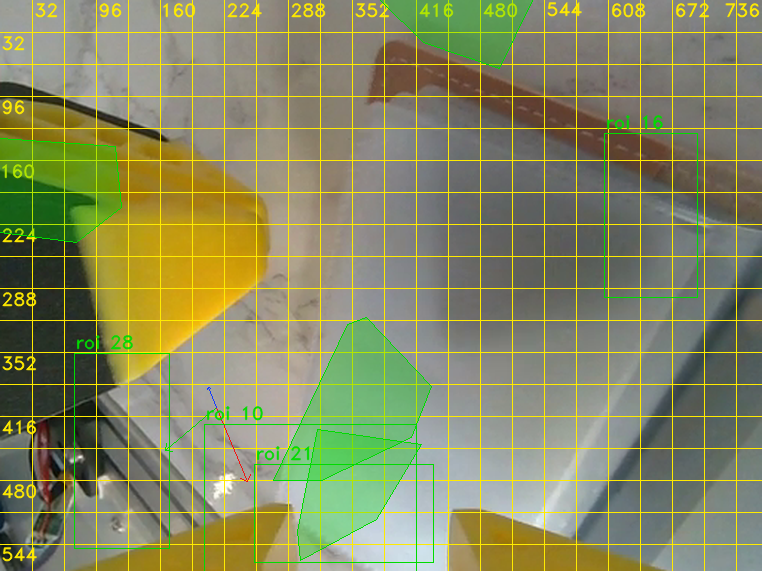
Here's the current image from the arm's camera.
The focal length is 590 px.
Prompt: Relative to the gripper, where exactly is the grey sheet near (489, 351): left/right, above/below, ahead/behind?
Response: 2.0cm right, 2.3cm up and 2.0cm forward, gripper frame.

